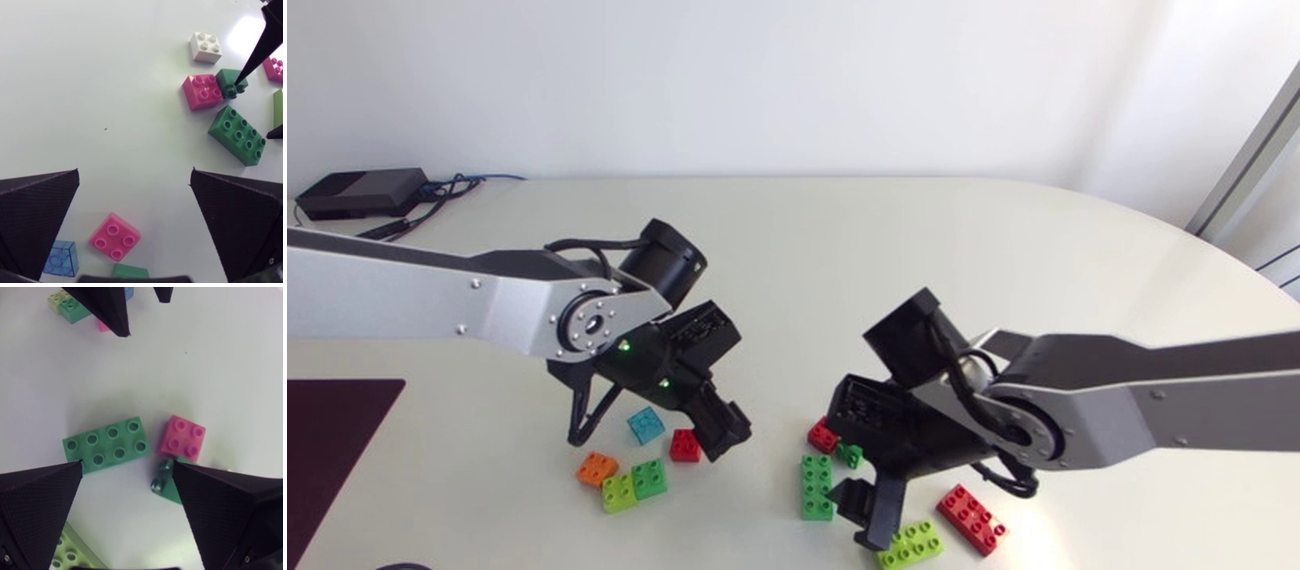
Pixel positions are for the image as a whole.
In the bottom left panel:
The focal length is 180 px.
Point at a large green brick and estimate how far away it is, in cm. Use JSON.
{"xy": [108, 444], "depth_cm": 12.9}
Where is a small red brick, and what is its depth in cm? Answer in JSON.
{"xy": [183, 438], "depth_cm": 13.5}
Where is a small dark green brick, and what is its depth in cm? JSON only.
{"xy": [166, 483], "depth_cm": 11.3}
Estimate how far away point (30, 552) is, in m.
0.050
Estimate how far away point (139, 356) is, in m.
0.180
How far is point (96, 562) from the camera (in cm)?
10.8
